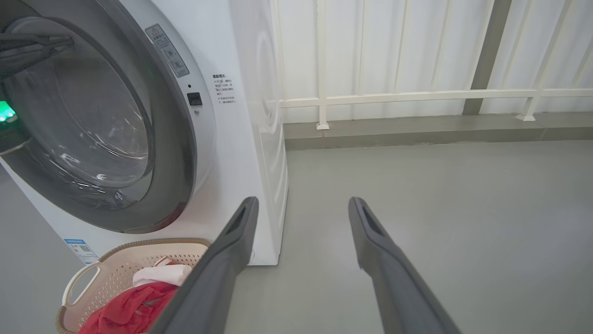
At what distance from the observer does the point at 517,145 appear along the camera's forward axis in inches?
43.95

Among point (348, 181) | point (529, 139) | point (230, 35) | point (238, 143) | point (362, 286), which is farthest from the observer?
point (529, 139)

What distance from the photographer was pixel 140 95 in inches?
13.26

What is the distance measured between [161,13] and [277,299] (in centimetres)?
60.8

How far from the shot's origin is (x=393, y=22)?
3.646 feet

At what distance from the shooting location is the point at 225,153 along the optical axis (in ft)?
1.433

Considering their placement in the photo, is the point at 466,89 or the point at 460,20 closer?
the point at 460,20

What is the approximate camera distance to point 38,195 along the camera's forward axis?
522 mm

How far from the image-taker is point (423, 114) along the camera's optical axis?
139.4cm

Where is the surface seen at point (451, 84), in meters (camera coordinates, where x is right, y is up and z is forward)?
(0.879, 0.567, 1.258)

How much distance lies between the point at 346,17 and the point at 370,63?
25.7cm

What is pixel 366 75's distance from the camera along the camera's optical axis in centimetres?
124.8

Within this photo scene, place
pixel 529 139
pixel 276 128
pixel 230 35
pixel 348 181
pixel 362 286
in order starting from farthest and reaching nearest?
pixel 529 139 > pixel 348 181 > pixel 276 128 > pixel 362 286 > pixel 230 35

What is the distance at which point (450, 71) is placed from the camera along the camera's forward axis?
1.219 m

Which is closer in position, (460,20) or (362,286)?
(362,286)

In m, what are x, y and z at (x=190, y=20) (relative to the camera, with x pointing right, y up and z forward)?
(-0.152, 0.239, 0.324)

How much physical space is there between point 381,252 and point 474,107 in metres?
1.725

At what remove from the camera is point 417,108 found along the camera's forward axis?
4.512 feet

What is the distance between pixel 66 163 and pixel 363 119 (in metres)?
1.357

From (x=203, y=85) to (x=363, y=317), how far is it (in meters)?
0.578

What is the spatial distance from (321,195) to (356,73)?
0.777 m

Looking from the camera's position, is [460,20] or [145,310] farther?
[460,20]

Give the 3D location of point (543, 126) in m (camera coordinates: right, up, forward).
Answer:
(1.299, 0.305, 1.123)
